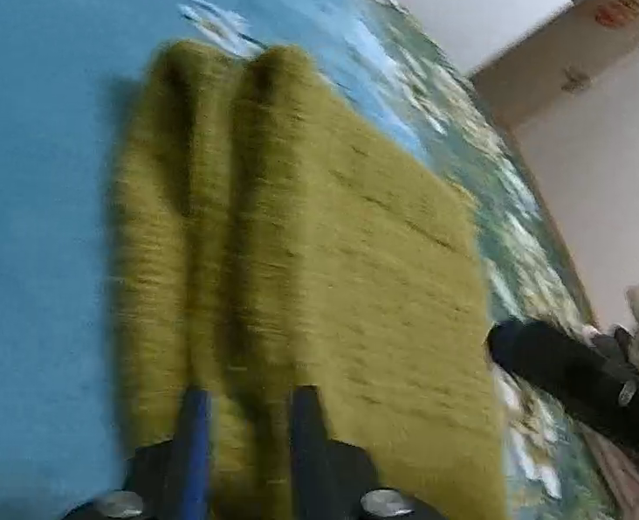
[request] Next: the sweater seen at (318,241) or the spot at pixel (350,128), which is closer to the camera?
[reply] The sweater seen at (318,241)
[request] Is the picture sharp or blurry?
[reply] The picture is rather blurry, with soft edges throughout.
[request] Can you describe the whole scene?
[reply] A folded knit item lies on a blue surface with a green and white floral pattern along one side. Dark gripper fingers reach in from the bottom edge, and another dark piece of equipment is at the right. A pale wall or floor area shows in the upper right background.
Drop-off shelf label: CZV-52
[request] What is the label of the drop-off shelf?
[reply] The drop-off shelf is labelled CZV-52.
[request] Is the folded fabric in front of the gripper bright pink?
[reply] No, it's olive green.
